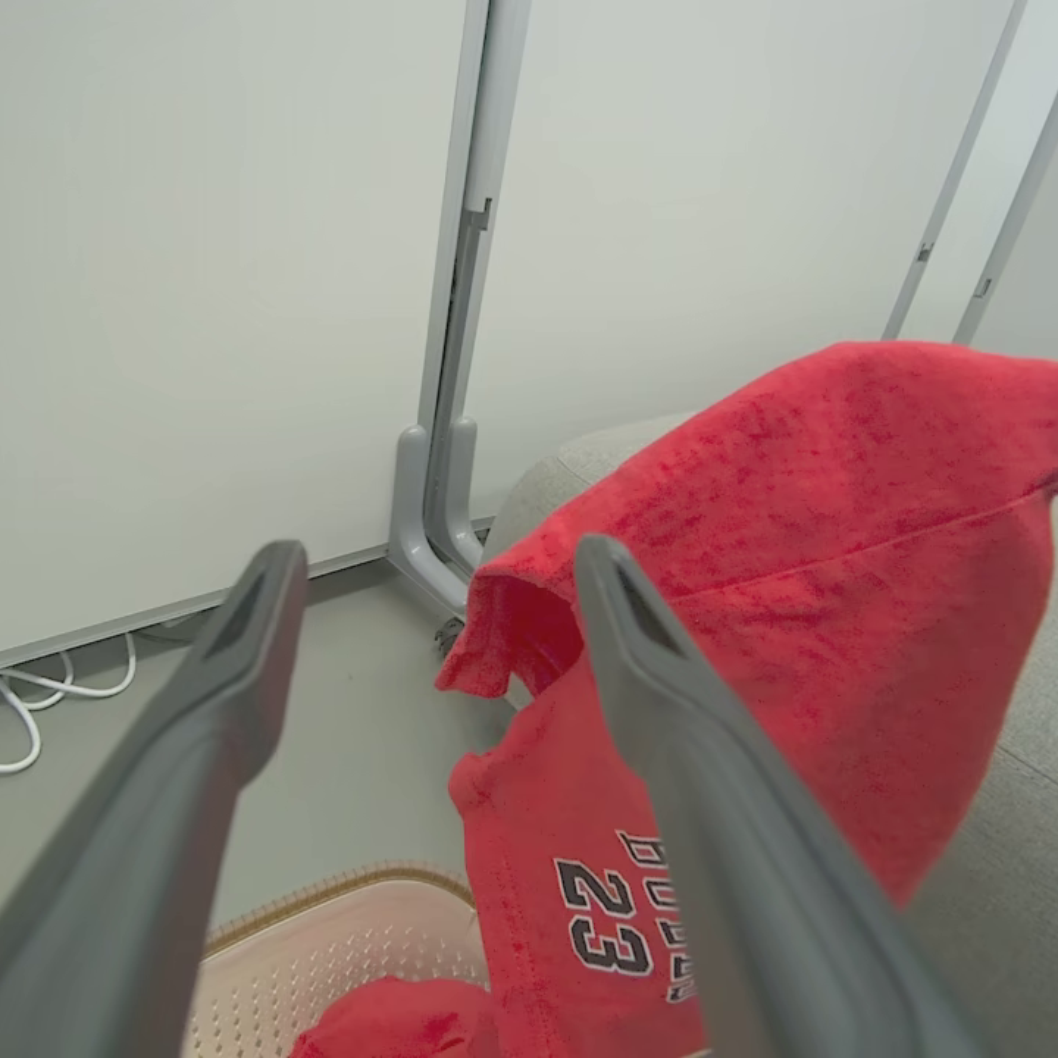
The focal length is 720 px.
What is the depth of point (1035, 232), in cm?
122.5
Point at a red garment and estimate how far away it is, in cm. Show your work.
Location: (826, 516)
Endpoints: (618, 468), (917, 879)
Apparent size = √((917 − 618)² + (879 − 468)²) = 508 px
Real size ≈ 13.4 cm
Distance = focal length × real size / apparent size = 720 × 13.4 / 508 = 19.0 cm
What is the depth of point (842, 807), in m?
0.183
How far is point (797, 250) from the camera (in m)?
1.145
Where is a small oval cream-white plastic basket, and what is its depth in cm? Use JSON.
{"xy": [382, 923], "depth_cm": 46.1}
